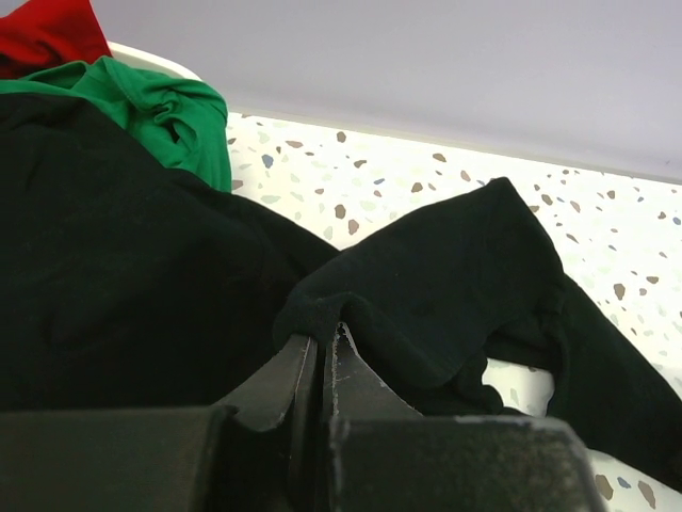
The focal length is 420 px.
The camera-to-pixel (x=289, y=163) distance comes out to 47.3 cm.
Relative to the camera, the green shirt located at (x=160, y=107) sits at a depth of 33.9 cm.
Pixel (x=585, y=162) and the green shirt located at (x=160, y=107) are 55.9 cm apart.
